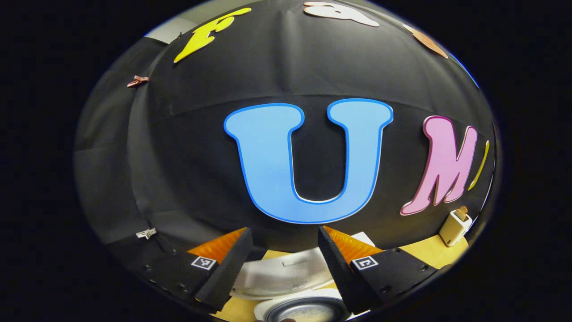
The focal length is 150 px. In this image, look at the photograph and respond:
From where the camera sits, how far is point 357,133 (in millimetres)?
238

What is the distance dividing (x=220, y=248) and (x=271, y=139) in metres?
0.230

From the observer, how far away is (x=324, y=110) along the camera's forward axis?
0.237m

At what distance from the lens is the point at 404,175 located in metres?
0.246

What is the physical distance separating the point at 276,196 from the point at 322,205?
10.8 centimetres

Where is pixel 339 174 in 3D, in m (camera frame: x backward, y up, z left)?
(-0.276, -0.020, -0.108)

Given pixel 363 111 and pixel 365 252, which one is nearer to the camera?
pixel 365 252

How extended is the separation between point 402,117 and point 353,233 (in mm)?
369

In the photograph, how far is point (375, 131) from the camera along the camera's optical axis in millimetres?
228

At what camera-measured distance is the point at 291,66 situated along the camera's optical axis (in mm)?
217

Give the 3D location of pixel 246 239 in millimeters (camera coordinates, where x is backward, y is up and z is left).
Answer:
(-121, -82, 40)

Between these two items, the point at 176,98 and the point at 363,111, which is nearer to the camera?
the point at 363,111

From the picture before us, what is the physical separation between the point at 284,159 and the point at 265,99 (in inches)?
5.57

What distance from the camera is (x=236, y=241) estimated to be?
10.7cm

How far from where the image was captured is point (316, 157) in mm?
272

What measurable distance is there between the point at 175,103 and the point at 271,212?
0.438 m

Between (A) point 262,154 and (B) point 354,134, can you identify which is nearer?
(B) point 354,134

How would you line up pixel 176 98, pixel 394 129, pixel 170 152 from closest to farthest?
pixel 394 129 < pixel 176 98 < pixel 170 152

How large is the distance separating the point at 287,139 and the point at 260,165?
0.085 m

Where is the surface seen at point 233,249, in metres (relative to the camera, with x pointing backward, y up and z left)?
(-0.092, -0.077, 0.043)

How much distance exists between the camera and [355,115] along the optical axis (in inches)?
8.91

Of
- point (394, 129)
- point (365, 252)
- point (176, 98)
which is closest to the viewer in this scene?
point (365, 252)

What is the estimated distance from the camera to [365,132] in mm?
234
